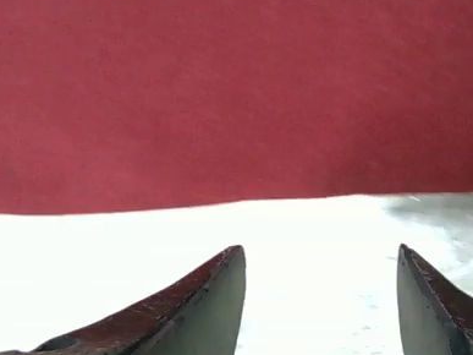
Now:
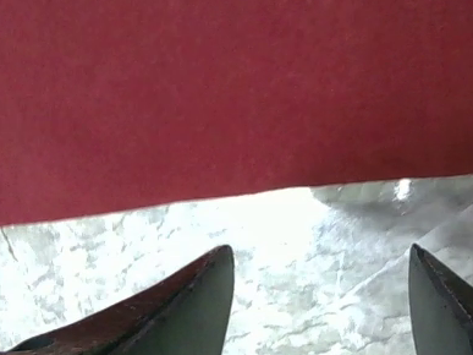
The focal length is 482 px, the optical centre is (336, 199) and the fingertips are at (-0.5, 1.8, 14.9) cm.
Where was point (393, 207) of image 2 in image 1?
[466, 219]
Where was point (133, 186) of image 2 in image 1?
[208, 183]
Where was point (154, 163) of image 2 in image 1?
[232, 162]
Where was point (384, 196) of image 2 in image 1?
[458, 208]
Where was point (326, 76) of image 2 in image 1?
[414, 90]
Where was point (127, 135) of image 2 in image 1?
[208, 134]
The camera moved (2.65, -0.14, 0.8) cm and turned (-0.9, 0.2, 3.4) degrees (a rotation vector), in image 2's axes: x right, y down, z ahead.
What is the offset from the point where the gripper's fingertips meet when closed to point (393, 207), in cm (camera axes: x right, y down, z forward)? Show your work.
In image 1: (466, 219)
Lens distortion: small
Without the rotation = (466, 219) rotated by (0.9, -0.2, -3.4) degrees = (465, 204)
Parallax in x = 465 - 393 = 72 px
Pixels from centre = 465 - 336 = 129 px
Depth = (focal length * move right - pixels from centre * move ahead) / parallax = (482 * 2.65 - 129 * 0.8) / 72 = (1277.3 - 103.2) / 72 = 1174.1 / 72 = 16.3 cm
Right of the camera = (x - centre x) * depth / focal length = (393 - 336) * 16.3 / 482 = 1.9 cm
Down from the camera = (y - centre y) * depth / focal length = (207 - 199) * 16.3 / 482 = 0.3 cm
Offset = (right, down, depth) - fingertips = (1.9, 0.3, 16.3) - (-0.5, 1.8, 14.9) = (2.4, -1.5, 1.4) cm
If I closed now, would that point be between the fingertips? no
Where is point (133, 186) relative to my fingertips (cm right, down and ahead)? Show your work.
In image 1: (208, 183)
Lens distortion: small
Without the rotation = (208, 183) rotated by (0.9, -0.2, -3.4) degrees = (205, 183)
Parallax in x = 205 - 133 = 72 px
Pixels from centre = 205 - 336 = -131 px
Depth = (focal length * move right - pixels from centre * move ahead) / parallax = (482 * 2.65 - (-131) * 0.8) / 72 = (1277.3 - (-104.8)) / 72 = 1382.1 / 72 = 19.2 cm
Right of the camera = (x - centre x) * depth / focal length = (133 - 336) * 19.2 / 482 = -8.1 cm
Down from the camera = (y - centre y) * depth / focal length = (186 - 199) * 19.2 / 482 = -0.5 cm
Offset = (right, down, depth) - fingertips = (-8.1, -0.5, 19.2) - (-0.5, 1.8, 14.9) = (-7.6, -2.3, 4.3) cm
If I closed now, would that point be between the fingertips? no
